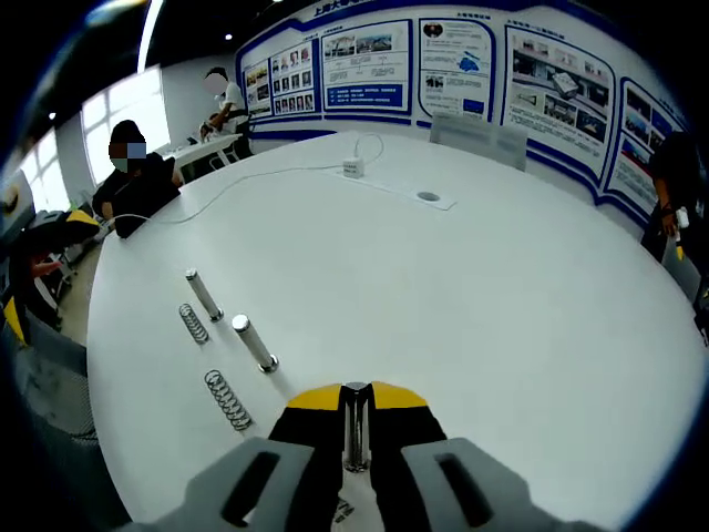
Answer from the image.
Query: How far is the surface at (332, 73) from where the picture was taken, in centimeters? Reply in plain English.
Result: The distance between the lens and the surface at (332, 73) is 189.7 centimeters.
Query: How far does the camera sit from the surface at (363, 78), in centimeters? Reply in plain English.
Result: In camera coordinates, the surface at (363, 78) has a depth of 176.3 centimeters.
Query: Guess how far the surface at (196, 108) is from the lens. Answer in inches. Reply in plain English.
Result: Relative to the camera, the surface at (196, 108) sits at a depth of 101.6 inches.
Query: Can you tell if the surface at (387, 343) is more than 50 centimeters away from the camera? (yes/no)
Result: no
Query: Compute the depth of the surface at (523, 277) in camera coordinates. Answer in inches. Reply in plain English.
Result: Seen from the camera, the surface at (523, 277) lies at a depth of 9.2 inches.
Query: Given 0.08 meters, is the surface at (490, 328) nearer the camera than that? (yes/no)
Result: no
